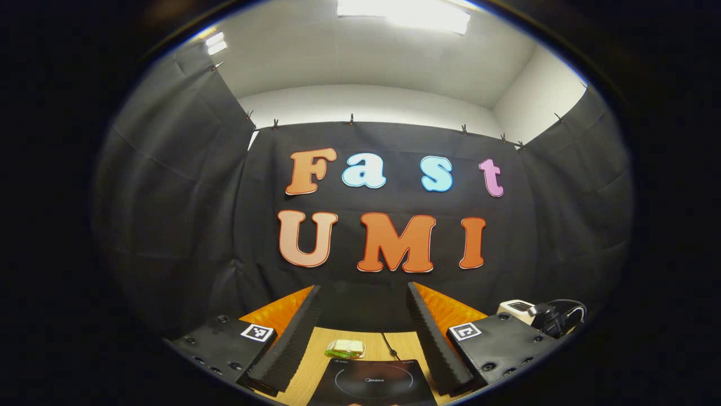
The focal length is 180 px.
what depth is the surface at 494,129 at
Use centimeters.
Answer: 160.6 cm
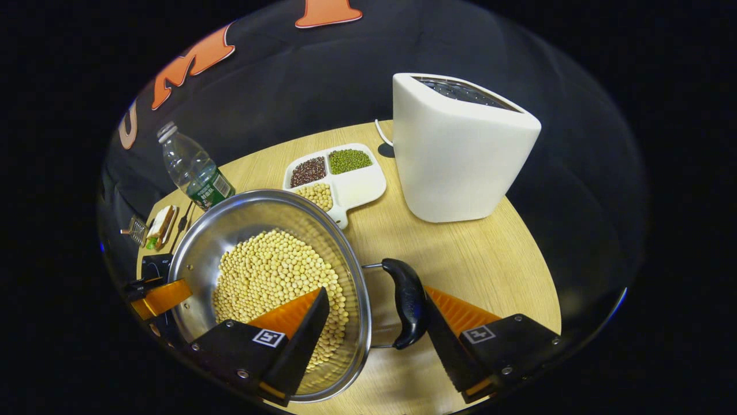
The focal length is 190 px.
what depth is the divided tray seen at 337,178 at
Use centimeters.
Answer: 25.4 cm
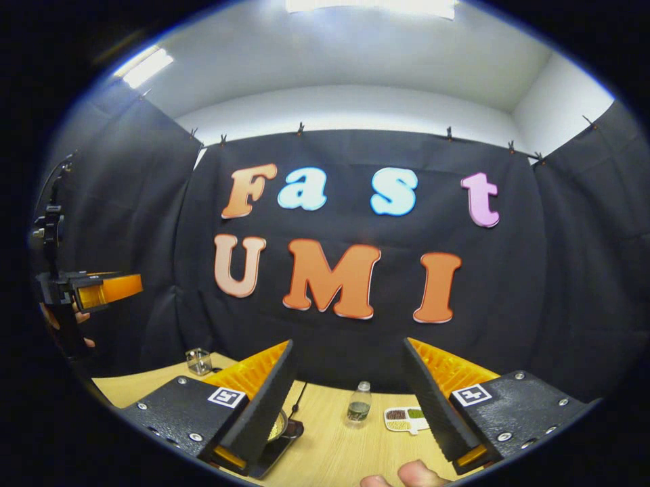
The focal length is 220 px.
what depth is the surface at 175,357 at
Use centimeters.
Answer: 80.6 cm
